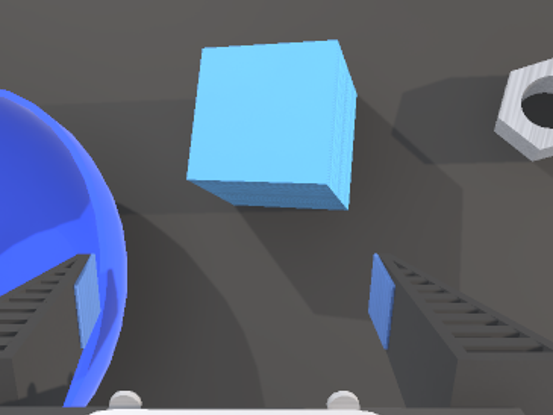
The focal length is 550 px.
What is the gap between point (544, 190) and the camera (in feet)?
0.723

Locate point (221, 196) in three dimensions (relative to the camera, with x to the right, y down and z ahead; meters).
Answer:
(-0.024, -0.005, 0.232)

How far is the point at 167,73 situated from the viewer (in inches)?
10.83

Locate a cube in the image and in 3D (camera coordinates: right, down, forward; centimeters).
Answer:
(274, 124), at (-0.1, -3.0, 19.8)

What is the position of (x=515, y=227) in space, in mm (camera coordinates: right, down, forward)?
(91, 8, 221)

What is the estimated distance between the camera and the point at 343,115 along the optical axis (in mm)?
215

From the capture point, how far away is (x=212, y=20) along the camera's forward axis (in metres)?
0.273

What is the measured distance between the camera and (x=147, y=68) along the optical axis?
0.914 feet

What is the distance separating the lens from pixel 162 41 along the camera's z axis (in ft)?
0.916

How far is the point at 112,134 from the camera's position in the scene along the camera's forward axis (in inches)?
10.92

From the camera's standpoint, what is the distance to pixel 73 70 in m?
0.291
